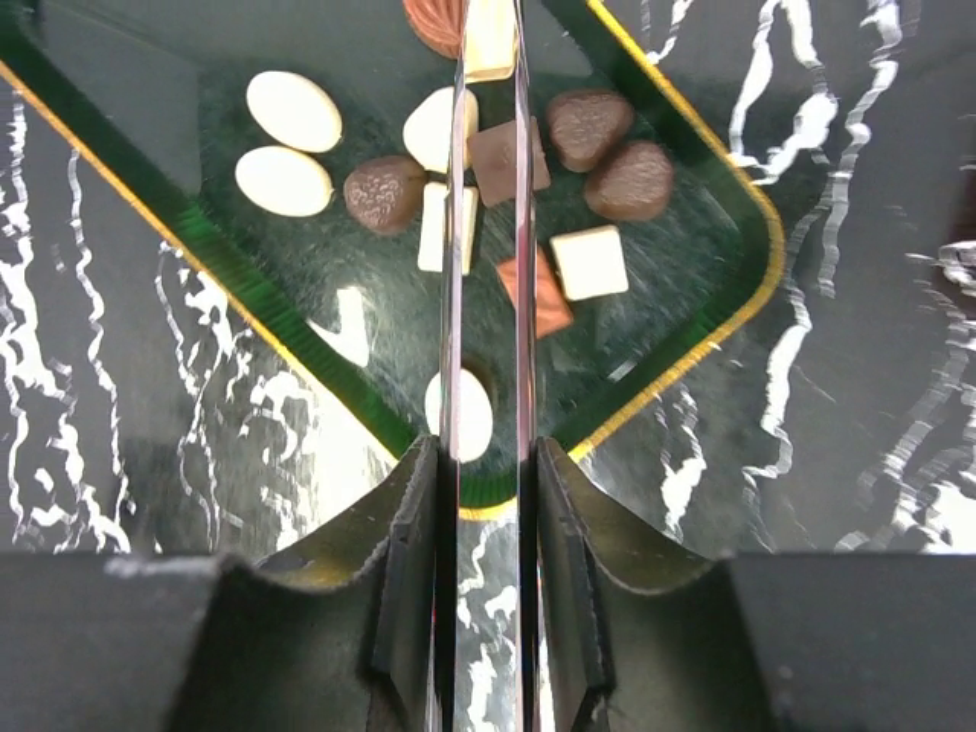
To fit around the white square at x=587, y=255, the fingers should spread 1.0 inches.
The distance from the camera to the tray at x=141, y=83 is 9.9 inches.
